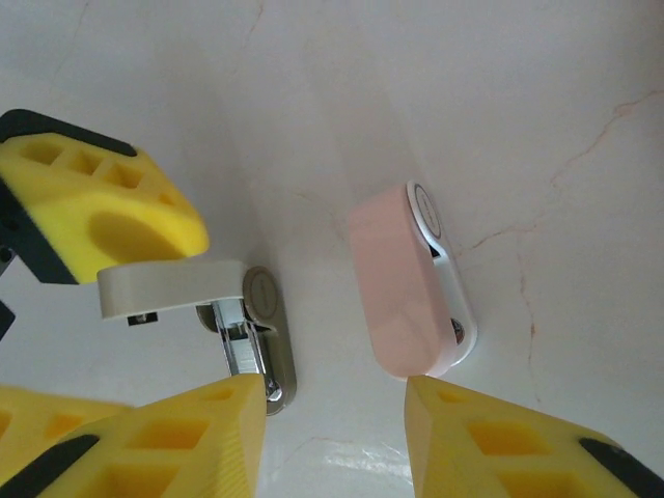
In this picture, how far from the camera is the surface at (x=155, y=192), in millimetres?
About 128 millimetres
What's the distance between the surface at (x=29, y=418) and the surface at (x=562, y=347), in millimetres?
About 146 millimetres
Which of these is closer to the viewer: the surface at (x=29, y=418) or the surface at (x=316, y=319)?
The surface at (x=29, y=418)
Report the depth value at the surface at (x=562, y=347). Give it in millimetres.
About 133 millimetres
